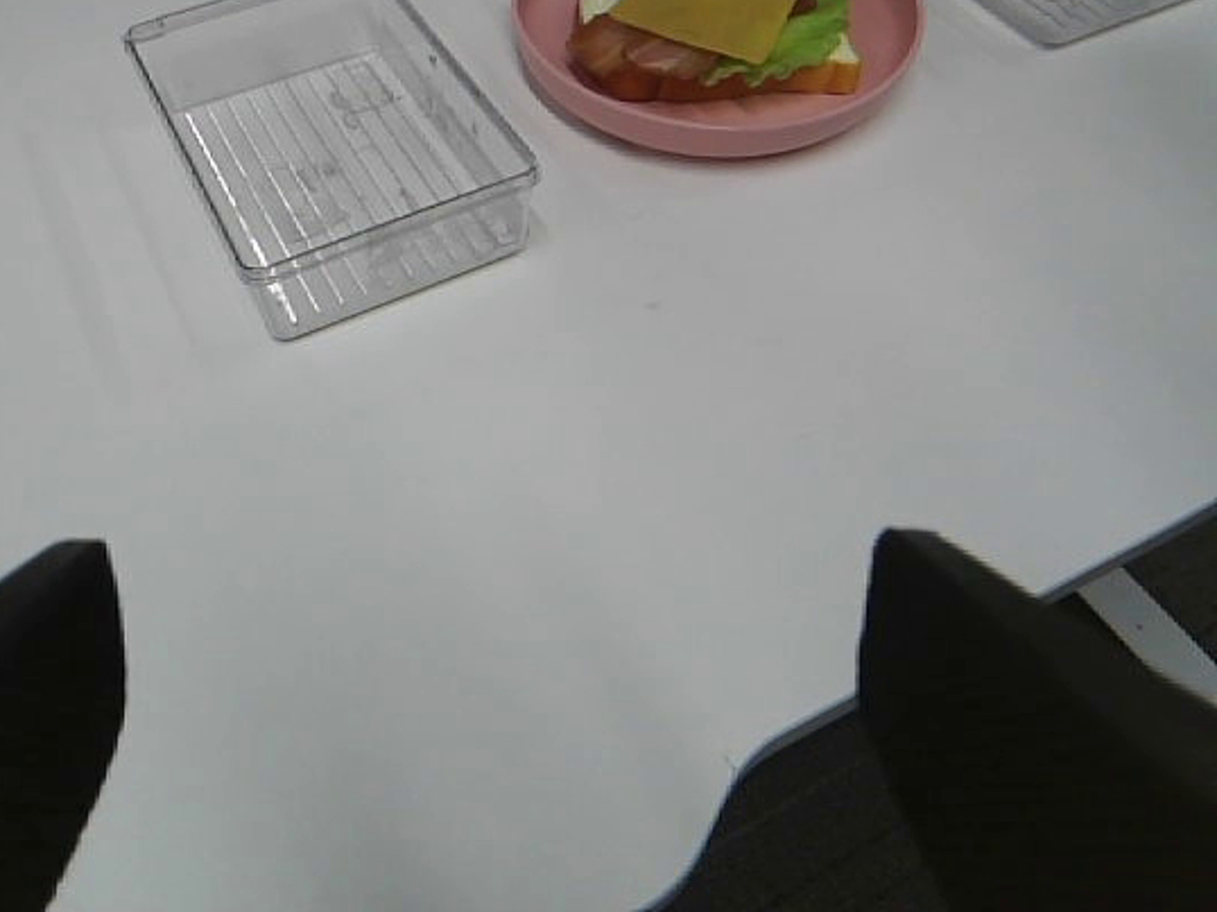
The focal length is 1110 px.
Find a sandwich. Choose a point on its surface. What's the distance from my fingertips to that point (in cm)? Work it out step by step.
Where the fingertips would meet: pixel (487, 612), depth: about 12.1 cm
Sandwich: pixel (727, 16), depth: about 54.7 cm
Ahead = object depth - fingertip depth = 54.7 - 12.1 = 42.6 cm
Right of the fingertips: about 11.7 cm
Down from the fingertips: about -17.9 cm
Total distance = sqrt(ahead^2 + right^2 + down^2) = sqrt(42.6^2 + 11.7^2 + (-17.9)^2) = 47.7 cm
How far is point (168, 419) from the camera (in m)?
0.447
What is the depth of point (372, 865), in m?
0.335
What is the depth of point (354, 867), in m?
0.335
